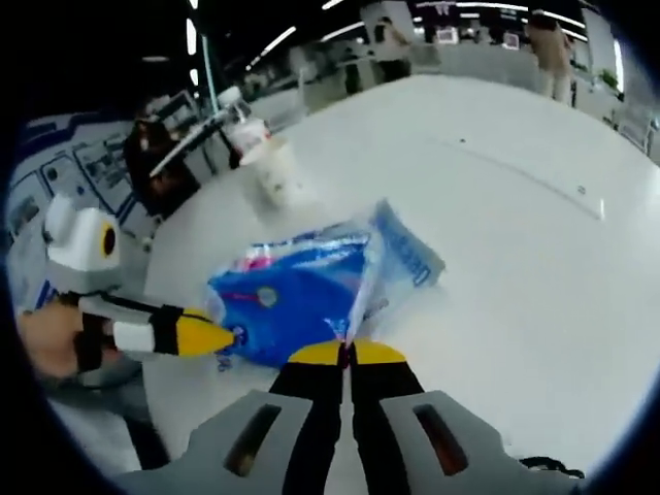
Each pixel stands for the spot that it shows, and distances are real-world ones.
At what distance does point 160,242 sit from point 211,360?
1.372 feet

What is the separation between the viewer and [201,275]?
25.7 cm

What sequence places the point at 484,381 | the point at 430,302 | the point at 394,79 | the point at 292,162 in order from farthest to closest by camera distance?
1. the point at 394,79
2. the point at 292,162
3. the point at 430,302
4. the point at 484,381

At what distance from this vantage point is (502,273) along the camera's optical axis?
138 millimetres

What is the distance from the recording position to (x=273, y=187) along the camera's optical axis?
25.5 centimetres

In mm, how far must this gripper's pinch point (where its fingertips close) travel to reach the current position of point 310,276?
48

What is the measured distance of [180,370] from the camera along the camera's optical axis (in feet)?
0.538

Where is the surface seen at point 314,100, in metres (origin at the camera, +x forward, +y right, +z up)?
(3.870, -0.578, 2.948)

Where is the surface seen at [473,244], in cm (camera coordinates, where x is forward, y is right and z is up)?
(16.4, 11.4, -0.3)

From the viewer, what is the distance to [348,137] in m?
0.384

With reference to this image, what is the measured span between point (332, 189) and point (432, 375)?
0.239 m

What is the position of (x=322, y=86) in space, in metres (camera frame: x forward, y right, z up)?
(3.708, -0.403, 3.234)

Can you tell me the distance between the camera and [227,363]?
15.9 centimetres

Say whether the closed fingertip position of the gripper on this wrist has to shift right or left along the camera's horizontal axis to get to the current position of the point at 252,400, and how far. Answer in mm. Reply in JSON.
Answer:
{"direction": "left", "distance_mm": 39}

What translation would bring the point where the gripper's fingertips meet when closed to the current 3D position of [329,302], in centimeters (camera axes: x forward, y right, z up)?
(0.9, -1.9, 1.6)

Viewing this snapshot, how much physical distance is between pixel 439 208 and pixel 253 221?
0.244m

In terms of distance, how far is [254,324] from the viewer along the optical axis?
150mm

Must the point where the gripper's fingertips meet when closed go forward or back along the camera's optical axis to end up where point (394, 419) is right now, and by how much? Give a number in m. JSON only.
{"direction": "back", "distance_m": 0.084}

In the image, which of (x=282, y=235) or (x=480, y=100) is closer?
(x=282, y=235)

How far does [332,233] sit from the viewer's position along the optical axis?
8.31 inches

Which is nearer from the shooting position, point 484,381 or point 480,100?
point 484,381

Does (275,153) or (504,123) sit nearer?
(275,153)

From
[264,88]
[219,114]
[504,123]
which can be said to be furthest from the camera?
[264,88]

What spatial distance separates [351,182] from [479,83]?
2.336ft

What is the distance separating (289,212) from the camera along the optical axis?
277 mm

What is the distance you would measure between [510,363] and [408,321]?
85 mm

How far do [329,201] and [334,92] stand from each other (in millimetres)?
4694
